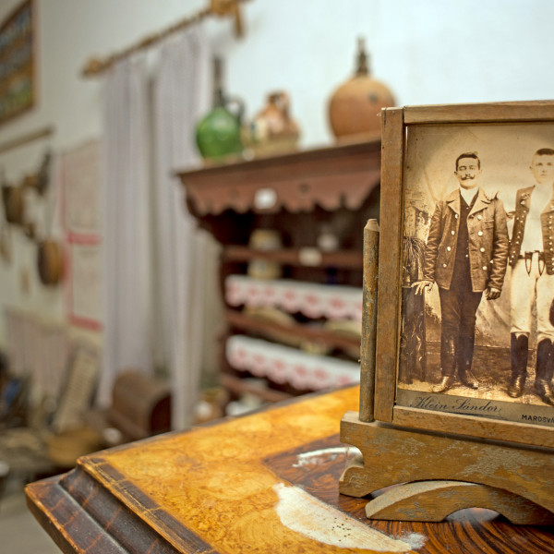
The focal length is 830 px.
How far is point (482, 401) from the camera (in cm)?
131.4
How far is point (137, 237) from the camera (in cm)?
359.2
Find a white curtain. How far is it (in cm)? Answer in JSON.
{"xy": [177, 223], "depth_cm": 322.6}
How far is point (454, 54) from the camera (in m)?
2.406
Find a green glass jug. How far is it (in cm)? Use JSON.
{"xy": [221, 124], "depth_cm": 268.1}
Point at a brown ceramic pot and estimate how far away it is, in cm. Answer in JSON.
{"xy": [359, 103], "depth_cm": 233.0}
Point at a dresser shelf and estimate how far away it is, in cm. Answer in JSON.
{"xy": [299, 253], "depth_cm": 258.8}
